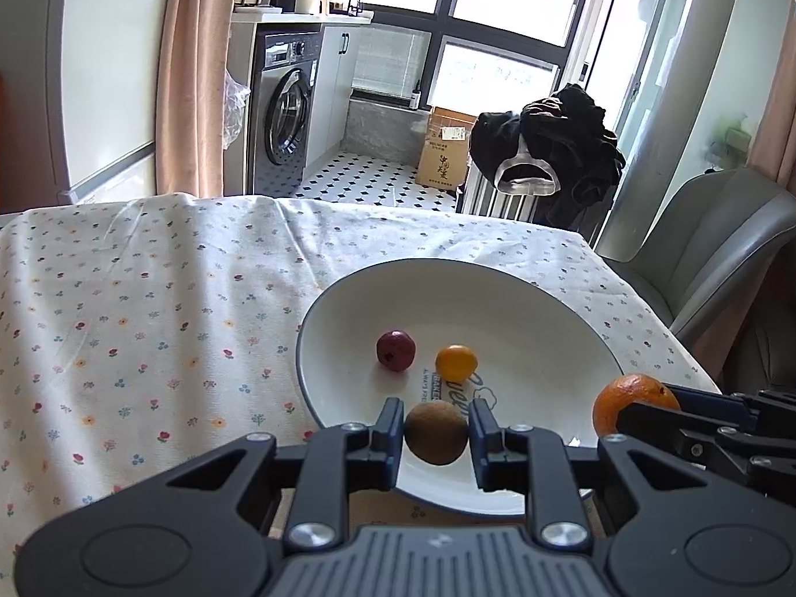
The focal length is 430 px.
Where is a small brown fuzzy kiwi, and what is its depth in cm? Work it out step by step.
Pixel: (435, 425)
Edge pixels: (436, 400), (436, 465)
Apparent span = 465 - 400 = 65 px
Physical span ≈ 2.1 cm
Depth = focal length · physical span / apparent span = 430 · 2.1 / 65 = 13.9 cm
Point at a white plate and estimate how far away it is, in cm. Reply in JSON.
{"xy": [544, 365], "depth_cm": 30.3}
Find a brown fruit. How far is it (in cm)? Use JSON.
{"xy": [637, 386], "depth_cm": 17.5}
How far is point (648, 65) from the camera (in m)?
1.216
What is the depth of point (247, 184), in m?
1.528
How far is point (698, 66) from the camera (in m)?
0.924
